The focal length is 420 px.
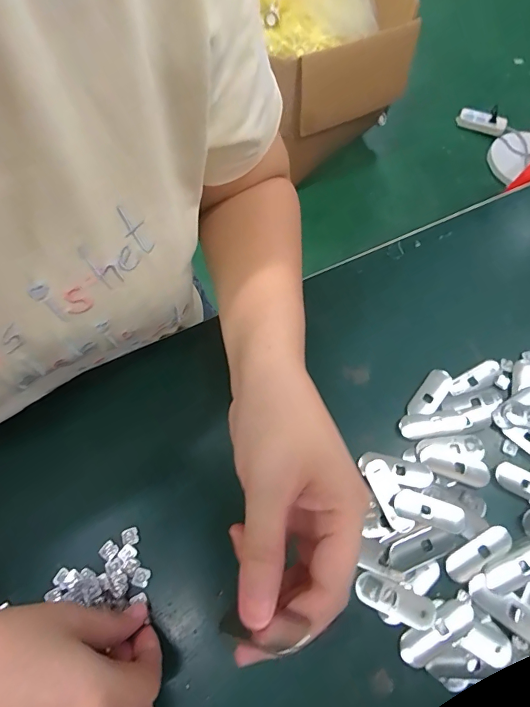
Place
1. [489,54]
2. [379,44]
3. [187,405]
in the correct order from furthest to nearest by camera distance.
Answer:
[489,54], [379,44], [187,405]

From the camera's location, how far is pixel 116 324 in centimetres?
24.9

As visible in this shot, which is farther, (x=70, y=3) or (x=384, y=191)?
(x=384, y=191)

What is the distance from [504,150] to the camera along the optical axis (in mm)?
1406

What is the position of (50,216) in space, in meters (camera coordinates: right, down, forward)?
(-0.098, -0.062, 0.191)

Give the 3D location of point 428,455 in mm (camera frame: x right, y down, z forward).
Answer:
(121, 76, 308)

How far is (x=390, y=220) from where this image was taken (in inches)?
54.80

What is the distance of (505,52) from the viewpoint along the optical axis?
1.691 m

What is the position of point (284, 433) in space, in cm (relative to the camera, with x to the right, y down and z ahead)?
(0.9, 3.6, 18.5)

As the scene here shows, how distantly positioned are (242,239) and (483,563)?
0.894 ft

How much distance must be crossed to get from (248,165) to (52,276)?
0.150 meters

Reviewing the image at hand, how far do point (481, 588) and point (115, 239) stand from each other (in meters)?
0.308

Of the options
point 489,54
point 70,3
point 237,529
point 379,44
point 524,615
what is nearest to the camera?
point 70,3

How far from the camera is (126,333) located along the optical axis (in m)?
0.263

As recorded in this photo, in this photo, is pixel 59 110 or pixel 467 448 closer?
pixel 59 110

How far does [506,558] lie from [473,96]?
1.862 m

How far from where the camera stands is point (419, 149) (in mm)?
1447

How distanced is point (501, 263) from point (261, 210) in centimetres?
24.9

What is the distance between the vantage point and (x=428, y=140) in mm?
1481

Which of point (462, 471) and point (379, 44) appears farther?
point (379, 44)

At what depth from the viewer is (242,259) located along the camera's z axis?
287mm

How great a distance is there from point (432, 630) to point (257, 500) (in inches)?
6.71

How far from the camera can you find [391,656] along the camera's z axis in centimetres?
25.6
